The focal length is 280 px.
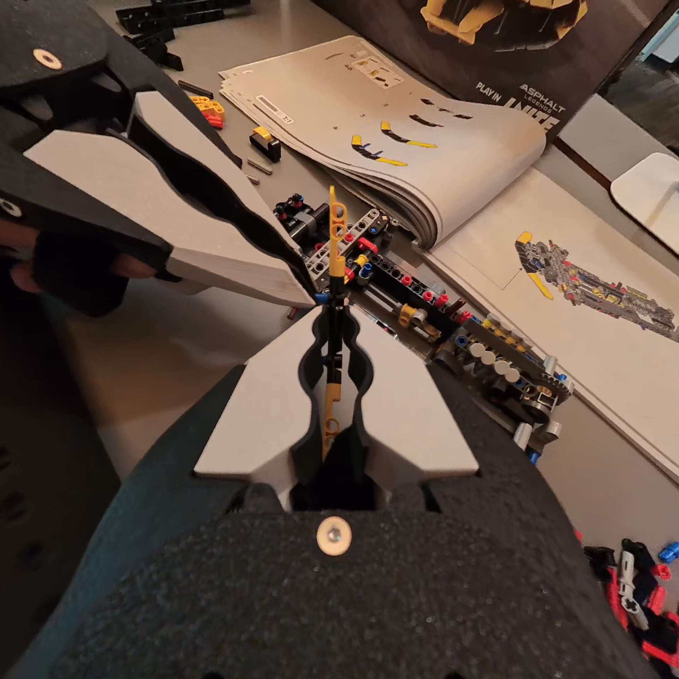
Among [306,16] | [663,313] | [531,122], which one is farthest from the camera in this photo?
[306,16]

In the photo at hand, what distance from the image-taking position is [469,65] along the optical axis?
0.305 metres

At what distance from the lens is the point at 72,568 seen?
0.112 meters

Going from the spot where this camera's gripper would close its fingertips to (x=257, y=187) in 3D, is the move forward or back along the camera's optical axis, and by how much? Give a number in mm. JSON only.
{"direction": "forward", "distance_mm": 79}

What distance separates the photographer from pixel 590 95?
0.872ft

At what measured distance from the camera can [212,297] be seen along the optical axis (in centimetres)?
18.7

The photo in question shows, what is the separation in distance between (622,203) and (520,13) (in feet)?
0.690

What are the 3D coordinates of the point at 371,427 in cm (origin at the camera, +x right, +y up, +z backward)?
(0.8, -2.3, -7.4)

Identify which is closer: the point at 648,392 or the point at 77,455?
the point at 77,455

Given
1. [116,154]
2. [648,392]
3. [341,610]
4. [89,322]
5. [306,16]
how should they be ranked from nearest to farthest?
[341,610], [116,154], [89,322], [648,392], [306,16]

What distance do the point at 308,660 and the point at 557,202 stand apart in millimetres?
378

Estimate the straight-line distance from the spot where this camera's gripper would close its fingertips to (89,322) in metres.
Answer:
0.147

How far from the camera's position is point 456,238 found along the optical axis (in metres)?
0.241

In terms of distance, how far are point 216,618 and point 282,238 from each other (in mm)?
122

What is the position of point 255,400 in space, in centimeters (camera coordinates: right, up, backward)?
(-2.4, -1.8, -8.2)

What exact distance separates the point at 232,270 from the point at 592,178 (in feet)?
1.364

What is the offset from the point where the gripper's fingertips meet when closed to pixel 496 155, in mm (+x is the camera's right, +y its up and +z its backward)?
(135, 142, -91)

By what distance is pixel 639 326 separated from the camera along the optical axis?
9.47 inches

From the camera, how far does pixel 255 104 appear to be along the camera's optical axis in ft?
0.871

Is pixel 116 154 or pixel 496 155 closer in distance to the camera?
pixel 116 154

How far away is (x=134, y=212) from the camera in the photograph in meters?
0.091

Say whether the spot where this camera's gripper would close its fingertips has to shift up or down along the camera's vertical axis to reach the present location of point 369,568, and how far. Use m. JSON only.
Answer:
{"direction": "down", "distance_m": 0.052}

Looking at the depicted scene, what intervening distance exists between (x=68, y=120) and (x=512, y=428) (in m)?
0.257

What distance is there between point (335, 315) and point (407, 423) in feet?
0.251

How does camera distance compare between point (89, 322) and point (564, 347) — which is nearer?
point (89, 322)

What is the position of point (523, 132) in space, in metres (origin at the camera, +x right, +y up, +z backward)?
(0.171, 0.192, -0.264)

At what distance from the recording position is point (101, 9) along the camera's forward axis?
0.281 m
